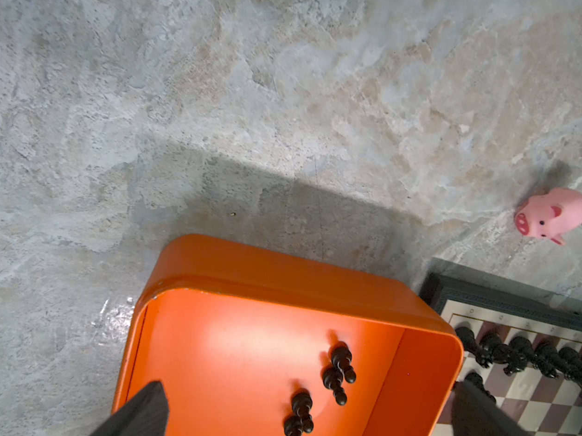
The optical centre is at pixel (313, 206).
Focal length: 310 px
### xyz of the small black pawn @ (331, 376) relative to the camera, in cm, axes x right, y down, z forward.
[1.6, 10.7, 22.7]

